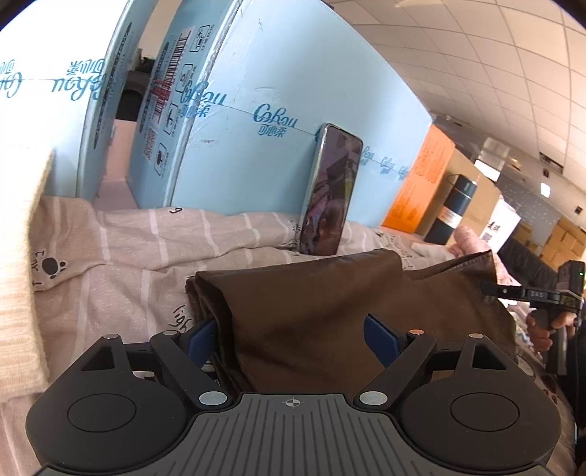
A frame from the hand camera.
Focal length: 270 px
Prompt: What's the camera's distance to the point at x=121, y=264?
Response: Roughly 16.8cm.

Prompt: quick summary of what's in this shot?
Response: A wide-angle view over a black gripper shows a folded brown cloth-like item on a pale patterned sheet, with light blue panels with teal writing, a phone-like dark slab and some other items behind it.

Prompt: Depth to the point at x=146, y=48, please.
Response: Roughly 231.5cm.

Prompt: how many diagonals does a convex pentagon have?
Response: A convex pentagon has five diagonals.

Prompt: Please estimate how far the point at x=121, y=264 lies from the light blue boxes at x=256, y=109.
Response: Roughly 17.4cm.

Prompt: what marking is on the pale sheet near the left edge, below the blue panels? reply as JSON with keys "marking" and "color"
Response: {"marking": "cartoon panda-like face", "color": "black"}

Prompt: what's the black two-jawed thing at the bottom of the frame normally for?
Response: gripping and picking up objects

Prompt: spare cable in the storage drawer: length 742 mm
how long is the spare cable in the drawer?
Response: 742 mm

